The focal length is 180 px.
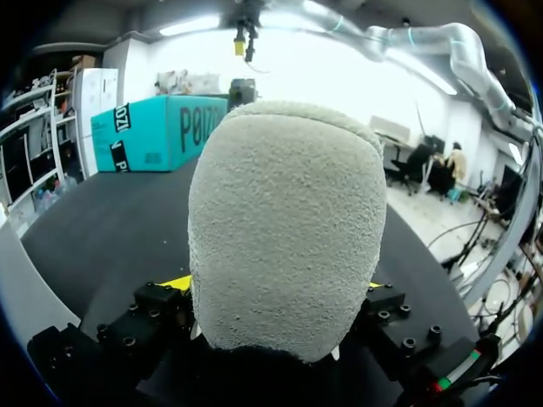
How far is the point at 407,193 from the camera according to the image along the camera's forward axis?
2.555m

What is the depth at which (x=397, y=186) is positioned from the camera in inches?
108.91

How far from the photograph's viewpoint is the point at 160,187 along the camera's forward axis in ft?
0.892

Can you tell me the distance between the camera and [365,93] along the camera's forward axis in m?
2.516

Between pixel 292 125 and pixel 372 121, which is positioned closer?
pixel 292 125

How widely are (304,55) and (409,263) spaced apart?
10.713 feet

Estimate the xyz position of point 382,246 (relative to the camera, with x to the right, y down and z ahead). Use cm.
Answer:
(13.0, 5.0, 18.3)

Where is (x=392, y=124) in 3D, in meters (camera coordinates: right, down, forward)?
(2.329, -1.540, 2.764)

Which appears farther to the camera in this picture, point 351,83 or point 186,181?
point 351,83

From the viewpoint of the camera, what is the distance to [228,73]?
2.384m

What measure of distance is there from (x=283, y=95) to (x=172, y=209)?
295.7cm

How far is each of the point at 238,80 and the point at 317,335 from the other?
2911 mm

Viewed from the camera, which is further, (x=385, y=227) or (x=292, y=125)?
(x=385, y=227)

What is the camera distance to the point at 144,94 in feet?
7.992

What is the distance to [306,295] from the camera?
0.162ft

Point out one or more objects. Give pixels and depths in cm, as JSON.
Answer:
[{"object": "shoe", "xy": [284, 229], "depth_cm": 5.0}]

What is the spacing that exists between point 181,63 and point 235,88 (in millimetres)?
1366

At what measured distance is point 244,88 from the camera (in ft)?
7.333
